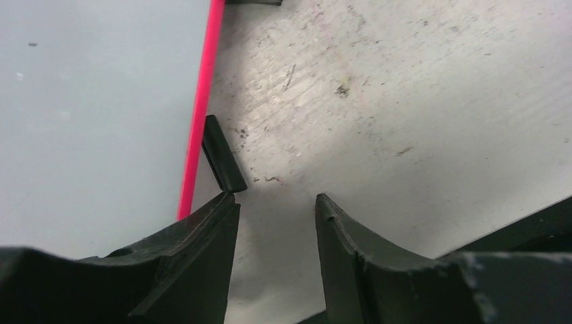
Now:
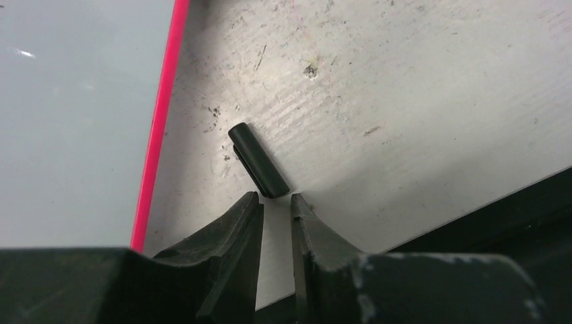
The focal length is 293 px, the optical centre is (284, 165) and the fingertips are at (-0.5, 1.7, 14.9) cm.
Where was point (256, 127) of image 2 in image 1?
[286, 148]
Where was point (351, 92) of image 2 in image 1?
[384, 113]
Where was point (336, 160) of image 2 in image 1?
[369, 181]
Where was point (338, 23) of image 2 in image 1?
[370, 42]
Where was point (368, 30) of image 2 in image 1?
[401, 50]
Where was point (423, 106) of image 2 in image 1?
[455, 126]
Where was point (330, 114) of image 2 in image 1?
[362, 134]
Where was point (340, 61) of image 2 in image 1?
[372, 81]
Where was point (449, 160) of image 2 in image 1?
[480, 179]
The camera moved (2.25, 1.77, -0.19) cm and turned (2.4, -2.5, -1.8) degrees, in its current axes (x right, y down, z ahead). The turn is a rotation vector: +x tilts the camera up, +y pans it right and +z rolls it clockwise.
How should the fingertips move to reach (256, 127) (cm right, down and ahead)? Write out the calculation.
Match in image 1: (286, 148)
Lens distortion: small
With the camera's turn undone = (286, 148) rotated by (-2.4, 2.5, 1.8) degrees = (299, 161)
Disparity in x = 299 − 256 = 43 px
Pixels from centre = 299 − 284 = 15 px
Depth = (focal length × move right − pixels from centre × move ahead) / disparity = (293 × 2.25 − 15 × (-0.19)) / 43 = (659.25 − (-2.85)) / 43 = 662.1 / 43 = 15.4 cm
Right of the camera = (x − centre x) × depth / focal length = (256 − 284) × 15.4 / 293 = -1.5 cm
Down from the camera = (y − centre y) × depth / focal length = (127 − 165) × 15.4 / 293 = -2.0 cm
Offset = (right, down, depth) − fingertips = (-1.5, -2.0, 15.4) − (-0.5, 1.7, 14.9) = (-1.0, -3.7, 0.5) cm
Between the fingers? no
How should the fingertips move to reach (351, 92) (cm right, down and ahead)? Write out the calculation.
Match in image 1: (384, 113)
Lens distortion: small
With the camera's turn undone = (384, 113) rotated by (-2.4, 2.5, 1.8) degrees = (399, 128)
Disparity in x = 399 − 351 = 48 px
Pixels from centre = 399 − 284 = 115 px
Depth = (focal length × move right − pixels from centre × move ahead) / disparity = (293 × 2.25 − 115 × (-0.19)) / 48 = (659.25 − (-21.85)) / 48 = 681.1 / 48 = 14.2 cm
Right of the camera = (x − centre x) × depth / focal length = (351 − 284) × 14.2 / 293 = 3.2 cm
Down from the camera = (y − centre y) × depth / focal length = (92 − 165) × 14.2 / 293 = -3.5 cm
Offset = (right, down, depth) − fingertips = (3.2, -3.5, 14.2) − (-0.5, 1.7, 14.9) = (3.7, -5.2, -0.7) cm
Between the fingers? no
